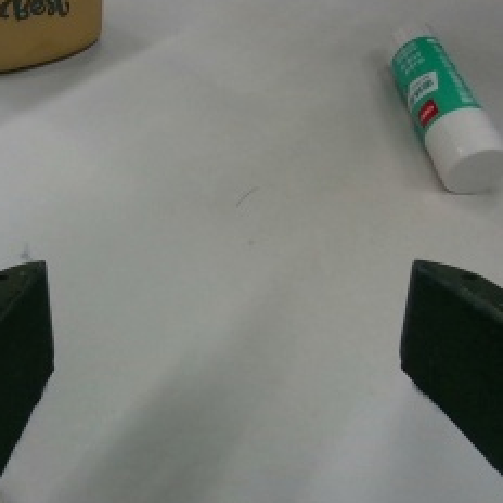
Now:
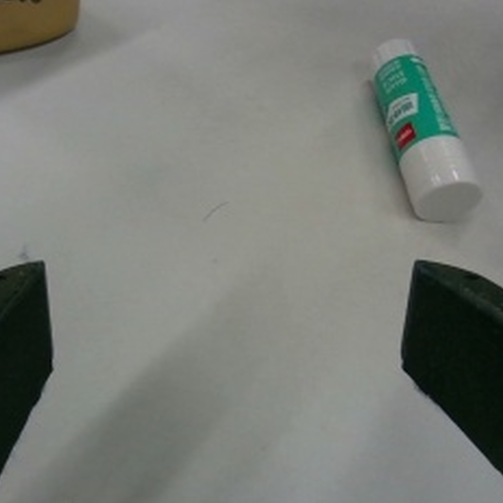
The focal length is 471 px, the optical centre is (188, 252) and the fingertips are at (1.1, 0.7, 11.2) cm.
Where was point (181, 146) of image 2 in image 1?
[207, 139]
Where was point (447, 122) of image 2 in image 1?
[469, 95]
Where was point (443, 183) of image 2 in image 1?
[470, 153]
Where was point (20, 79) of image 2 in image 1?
[49, 89]
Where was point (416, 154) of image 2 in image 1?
[440, 128]
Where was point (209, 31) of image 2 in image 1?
[226, 32]
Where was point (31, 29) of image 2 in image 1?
[58, 42]
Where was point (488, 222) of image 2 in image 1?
out of view
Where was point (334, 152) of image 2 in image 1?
[359, 134]
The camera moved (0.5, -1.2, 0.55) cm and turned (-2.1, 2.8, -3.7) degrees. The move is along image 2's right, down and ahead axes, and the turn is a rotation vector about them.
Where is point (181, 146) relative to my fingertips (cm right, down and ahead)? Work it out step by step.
Same point in image 1: (207, 139)
Lens distortion: small
Without the rotation = (207, 139) rotated by (2.1, -2.8, 3.7) degrees = (192, 121)
Parallax in y = 121 − 146 = -25 px
Pixels from centre = 121 − 252 = -131 px
Depth = (focal length × move down − pixels from centre × move ahead) ÷ parallax = (471 × (-1.2) − (-131) × 0.55) ÷ (-25) = (-565.2 − (-72.05)) ÷ (-25) = -493.15 ÷ (-25) = 19.7 cm
Right of the camera = (x − centre x) × depth ÷ focal length = (181 − 188) × 19.7 ÷ 471 = -0.3 cm
Down from the camera = (y − centre y) × depth ÷ focal length = (146 − 252) × 19.7 ÷ 471 = -4.4 cm
From the fingertips = (right, down, depth) − fingertips = (-0.3, -4.4, 19.7) − (1.1, 0.7, 11.2) = (-1.4, -5.1, 8.5) cm
Between the fingers? no
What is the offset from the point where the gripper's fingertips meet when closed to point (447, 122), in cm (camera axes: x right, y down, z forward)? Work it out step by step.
Same point in image 1: (469, 95)
Lens distortion: small
Without the rotation = (469, 95) rotated by (2.1, -2.8, 3.7) degrees = (452, 98)
Parallax in y = 98 − 122 = -24 px
Pixels from centre = 98 − 252 = -154 px
Depth = (focal length × move down − pixels from centre × move ahead) ÷ parallax = (471 × (-1.2) − (-154) × 0.55) ÷ (-24) = (-565.2 − (-84.7)) ÷ (-24) = -480.5 ÷ (-24) = 20.0 cm
Right of the camera = (x − centre x) × depth ÷ focal length = (447 − 188) × 20.0 ÷ 471 = 11.0 cm
Down from the camera = (y − centre y) × depth ÷ focal length = (122 − 252) × 20.0 ÷ 471 = -5.5 cm
From the fingertips = (right, down, depth) − fingertips = (11.0, -5.5, 20.0) − (1.1, 0.7, 11.2) = (9.9, -6.2, 8.8) cm
Between the fingers? no
